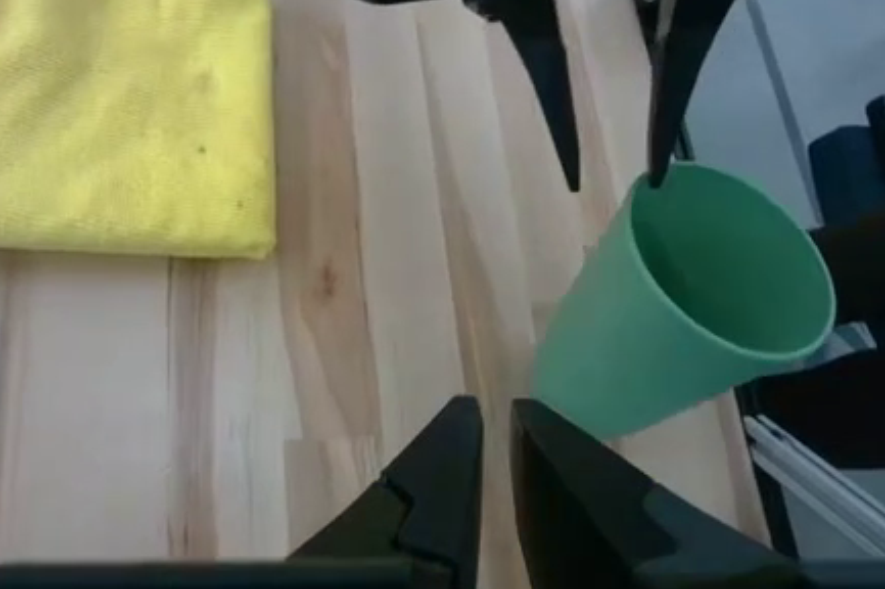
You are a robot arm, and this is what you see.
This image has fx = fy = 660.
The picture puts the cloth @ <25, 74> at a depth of 246 mm.
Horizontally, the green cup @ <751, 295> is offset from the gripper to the right.
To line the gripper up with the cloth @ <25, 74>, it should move 165 mm to the left and 54 mm up.
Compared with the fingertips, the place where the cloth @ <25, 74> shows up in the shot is higher.
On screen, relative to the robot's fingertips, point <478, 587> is lower.
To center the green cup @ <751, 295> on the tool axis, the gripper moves 115 mm to the right and 29 mm down.
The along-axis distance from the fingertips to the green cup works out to 154 mm.
